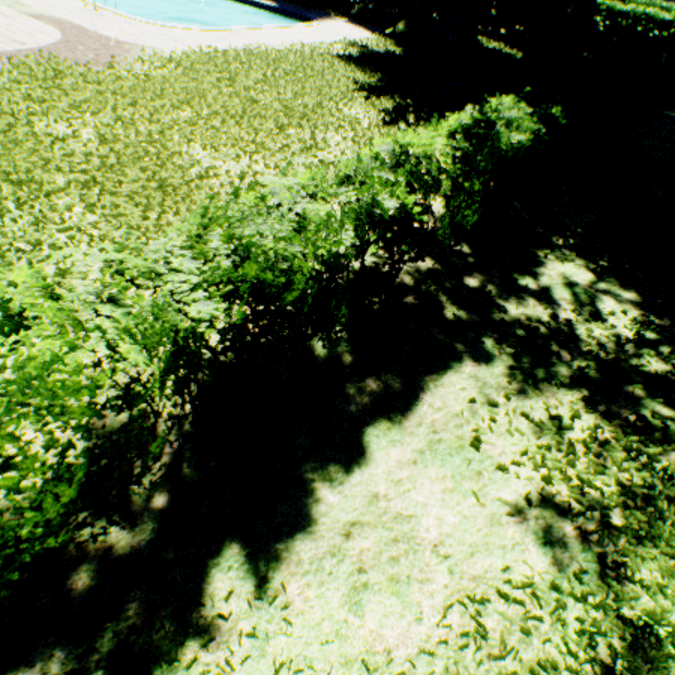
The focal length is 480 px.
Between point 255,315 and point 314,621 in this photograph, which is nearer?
point 314,621

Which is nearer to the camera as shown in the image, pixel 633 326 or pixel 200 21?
pixel 633 326

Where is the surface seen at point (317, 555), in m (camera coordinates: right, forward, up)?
(-0.15, 3.78, -1.65)

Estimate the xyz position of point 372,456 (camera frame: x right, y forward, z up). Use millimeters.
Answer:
(336, 4545, -1092)

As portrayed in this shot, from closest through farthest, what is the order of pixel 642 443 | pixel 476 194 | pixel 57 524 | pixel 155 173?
pixel 57 524 → pixel 642 443 → pixel 476 194 → pixel 155 173

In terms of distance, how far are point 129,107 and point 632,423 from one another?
11317 millimetres

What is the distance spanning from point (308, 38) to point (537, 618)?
22.0 metres

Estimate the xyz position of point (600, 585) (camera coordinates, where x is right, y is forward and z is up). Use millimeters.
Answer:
(1962, 3656, -1829)

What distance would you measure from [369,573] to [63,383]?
252 cm

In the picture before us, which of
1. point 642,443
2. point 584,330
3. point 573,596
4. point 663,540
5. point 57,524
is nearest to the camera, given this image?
point 57,524

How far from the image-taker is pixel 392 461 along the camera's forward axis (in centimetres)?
452

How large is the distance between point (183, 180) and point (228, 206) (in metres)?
4.62

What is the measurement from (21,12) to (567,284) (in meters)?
19.8

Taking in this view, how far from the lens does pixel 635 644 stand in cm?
330

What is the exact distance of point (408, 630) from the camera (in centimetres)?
343

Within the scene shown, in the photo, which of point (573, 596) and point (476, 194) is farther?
point (476, 194)

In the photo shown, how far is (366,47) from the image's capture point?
64.6 ft

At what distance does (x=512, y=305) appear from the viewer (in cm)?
678

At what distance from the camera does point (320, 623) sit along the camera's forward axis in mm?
3425

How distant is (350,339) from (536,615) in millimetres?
3316

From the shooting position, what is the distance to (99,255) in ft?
11.2

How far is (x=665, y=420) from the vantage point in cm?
486

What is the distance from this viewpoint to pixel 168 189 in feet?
26.5
